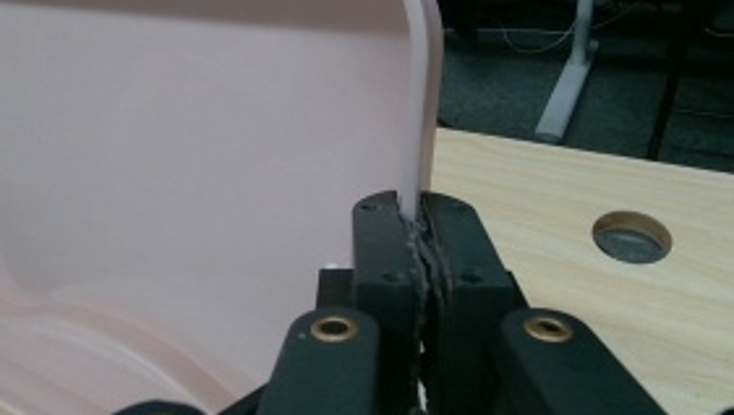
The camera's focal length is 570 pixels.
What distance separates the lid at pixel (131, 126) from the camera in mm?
176 millimeters
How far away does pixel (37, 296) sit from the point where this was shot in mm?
215 millimeters
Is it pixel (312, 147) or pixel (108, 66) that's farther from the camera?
pixel (108, 66)
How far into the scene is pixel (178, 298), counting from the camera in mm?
185 millimeters
